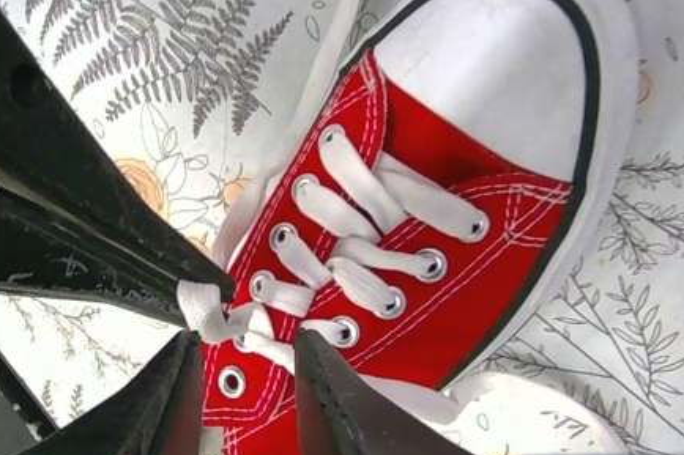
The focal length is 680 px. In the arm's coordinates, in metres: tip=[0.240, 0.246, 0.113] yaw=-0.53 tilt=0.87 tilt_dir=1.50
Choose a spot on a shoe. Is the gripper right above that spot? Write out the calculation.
Shoe: at (408, 235)
Spot straight below the gripper: (342, 298)
Offset right in the picture: about 0.018 m
Offset up in the picture: about 0.019 m
Picture right, in the arm's axes = (cos(yaw), sin(yaw)) = (cos(-0.53), sin(-0.53)) = (0.863, -0.506)
Picture up, in the arm's axes = (-sin(yaw), cos(yaw)) = (0.506, 0.863)
Move = offset right * picture right + offset up * picture up = 0.018 * (0.863, -0.506) + 0.019 * (0.506, 0.863) = (0.025, 0.007) m
Target = tip + move = (0.240, 0.246) + (0.025, 0.007) = (0.265, 0.253) m
Length of the move = sqrt(0.025^2 + 0.007^2) = 0.026 m
Lined up (within 0.02 m)? 0.026 >= 0.02, so no
